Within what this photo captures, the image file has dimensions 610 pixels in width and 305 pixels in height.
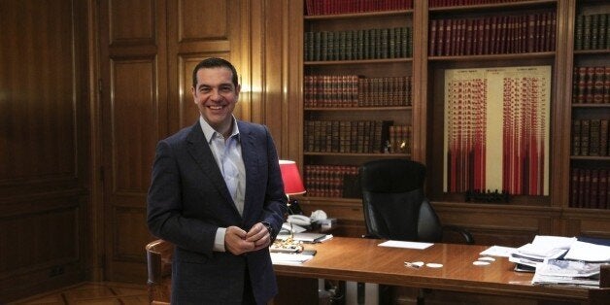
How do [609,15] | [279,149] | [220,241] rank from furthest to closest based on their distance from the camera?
[279,149] → [609,15] → [220,241]

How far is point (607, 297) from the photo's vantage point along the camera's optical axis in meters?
1.79

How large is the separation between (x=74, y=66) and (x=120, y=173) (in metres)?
0.97

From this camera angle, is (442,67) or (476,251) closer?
(476,251)

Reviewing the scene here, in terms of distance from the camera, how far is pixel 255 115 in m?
5.16

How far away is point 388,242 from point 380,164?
2.51 feet

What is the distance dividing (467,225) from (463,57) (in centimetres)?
116

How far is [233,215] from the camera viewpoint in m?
1.99

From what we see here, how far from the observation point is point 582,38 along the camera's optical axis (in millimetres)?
4289

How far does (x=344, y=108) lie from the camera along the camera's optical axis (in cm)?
489

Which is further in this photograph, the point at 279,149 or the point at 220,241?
the point at 279,149

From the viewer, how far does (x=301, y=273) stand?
116 inches

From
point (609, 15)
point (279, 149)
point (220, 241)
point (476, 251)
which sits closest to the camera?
point (220, 241)

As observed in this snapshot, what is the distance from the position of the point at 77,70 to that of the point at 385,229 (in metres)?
3.04

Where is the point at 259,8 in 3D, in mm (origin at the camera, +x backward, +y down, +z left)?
(-5094, -1106, 346)

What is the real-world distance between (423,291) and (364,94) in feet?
4.81

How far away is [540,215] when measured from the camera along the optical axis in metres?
4.43

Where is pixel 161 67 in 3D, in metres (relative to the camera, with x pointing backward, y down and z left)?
(-5.45, -0.70, 1.18)

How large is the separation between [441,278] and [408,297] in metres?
2.13

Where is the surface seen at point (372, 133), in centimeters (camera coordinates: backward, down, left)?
(-488, -14, -50)

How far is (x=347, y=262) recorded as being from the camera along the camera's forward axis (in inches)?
119

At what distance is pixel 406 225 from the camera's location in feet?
13.8

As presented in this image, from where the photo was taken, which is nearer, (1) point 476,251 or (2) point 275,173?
(2) point 275,173
